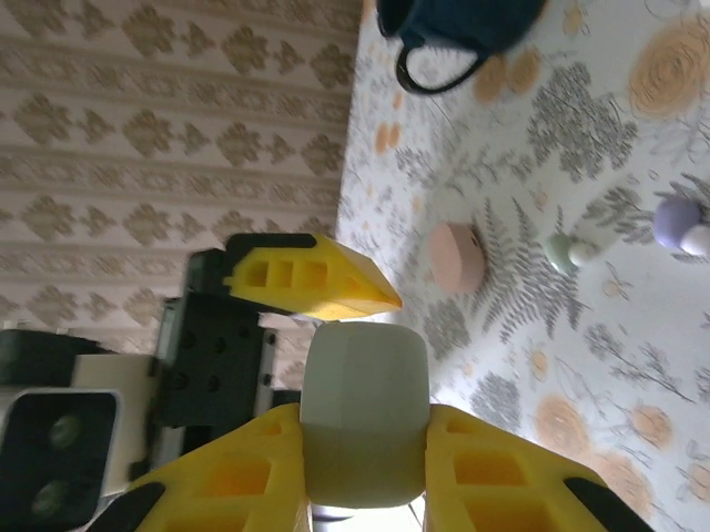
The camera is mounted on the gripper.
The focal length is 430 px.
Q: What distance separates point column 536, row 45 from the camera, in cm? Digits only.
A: 27.7
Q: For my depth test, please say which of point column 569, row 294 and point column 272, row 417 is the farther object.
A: point column 569, row 294
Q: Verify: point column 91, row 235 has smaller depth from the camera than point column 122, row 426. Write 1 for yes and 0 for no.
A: 0
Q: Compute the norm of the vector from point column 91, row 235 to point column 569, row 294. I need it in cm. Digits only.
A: 68.7
